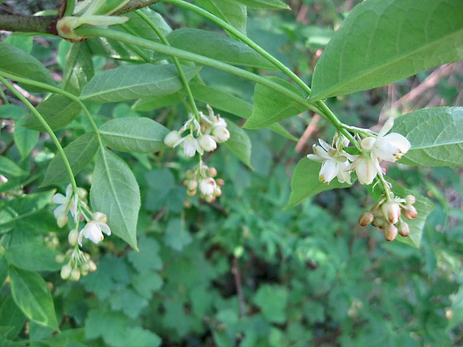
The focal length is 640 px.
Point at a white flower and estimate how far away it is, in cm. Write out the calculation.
Location: (331, 163)
Edges: (315, 144), (349, 184)
Span in the image = √((349 - 315)² + (184 - 144)²) = 52 px
True span ≈ 1.9 cm
Depth = focal length · true span / span in the image = 640 · 1.9 / 52 = 23.4 cm
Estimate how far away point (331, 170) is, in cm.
23.3
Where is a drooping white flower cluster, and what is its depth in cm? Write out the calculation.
Location: (362, 161)
Edges: (321, 168), (409, 142)
Span in the image = √((409 - 321)² + (168 - 142)²) = 92 px
True span ≈ 3.2 cm
Depth = focal length · true span / span in the image = 640 · 3.2 / 92 = 22.3 cm
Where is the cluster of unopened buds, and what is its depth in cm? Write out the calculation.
Location: (76, 235)
Edges: (77, 189), (78, 278)
Span in the image = √((78 - 77)² + (278 - 189)²) = 89 px
True span ≈ 3.7 cm
Depth = focal length · true span / span in the image = 640 · 3.7 / 89 = 26.6 cm
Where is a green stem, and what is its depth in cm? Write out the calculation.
Location: (195, 58)
Edges: (80, 28), (318, 109)
Span in the image = √((318 - 80)² + (109 - 28)²) = 251 px
True span ≈ 8.4 cm
Depth = focal length · true span / span in the image = 640 · 8.4 / 251 = 21.4 cm
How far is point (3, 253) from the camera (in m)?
0.29
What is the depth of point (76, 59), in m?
0.28
